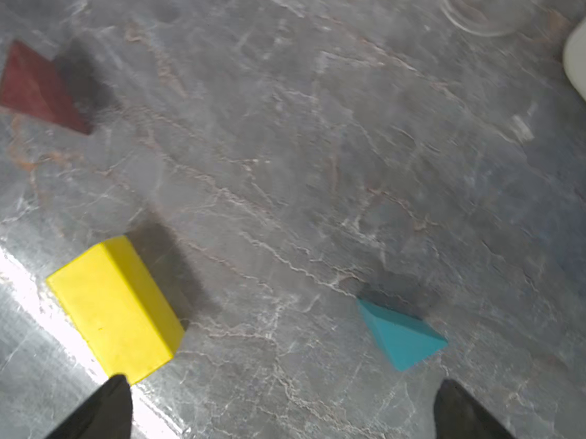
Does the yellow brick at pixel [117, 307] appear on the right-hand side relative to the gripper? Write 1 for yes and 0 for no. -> 0
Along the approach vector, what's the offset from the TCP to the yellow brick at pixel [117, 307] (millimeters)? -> 58mm
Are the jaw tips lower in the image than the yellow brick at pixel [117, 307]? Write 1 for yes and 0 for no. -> 1
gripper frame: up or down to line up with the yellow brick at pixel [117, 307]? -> down
